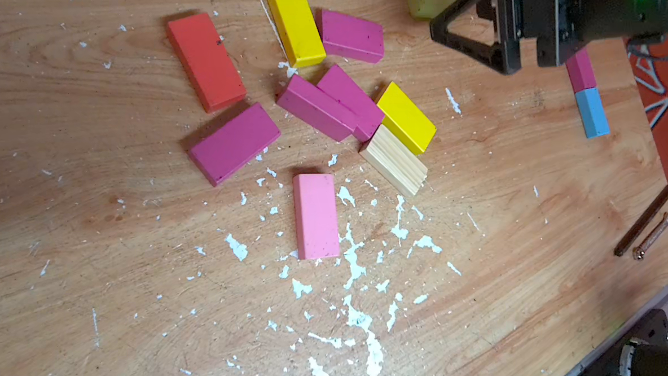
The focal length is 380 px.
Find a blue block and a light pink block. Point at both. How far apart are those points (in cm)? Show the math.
Blue block: at (596, 126), depth ≈ 46.8 cm
Light pink block: at (313, 187), depth ≈ 28.6 cm
Gap across the image ≈ 34.4 cm
Depth gap = 46.8 − 28.6 = 18.2 cm
Straight-line distance = √(gap across the image² + depth gap²) = √(34.4² + 18.2²) = 38.9 cm
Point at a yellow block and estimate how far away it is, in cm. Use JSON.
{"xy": [287, 1], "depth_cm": 30.0}
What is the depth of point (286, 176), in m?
0.292
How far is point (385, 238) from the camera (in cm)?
32.3
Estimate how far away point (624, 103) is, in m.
0.531
